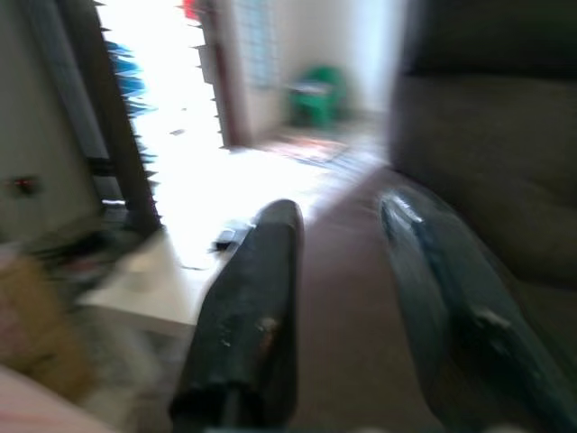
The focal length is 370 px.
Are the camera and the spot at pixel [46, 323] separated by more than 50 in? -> no
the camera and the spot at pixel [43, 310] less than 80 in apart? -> yes
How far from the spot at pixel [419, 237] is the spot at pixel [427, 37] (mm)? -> 728
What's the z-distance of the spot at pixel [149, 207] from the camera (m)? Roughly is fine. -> 0.93
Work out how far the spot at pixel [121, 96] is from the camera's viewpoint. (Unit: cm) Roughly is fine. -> 83
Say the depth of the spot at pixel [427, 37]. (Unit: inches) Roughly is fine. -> 27
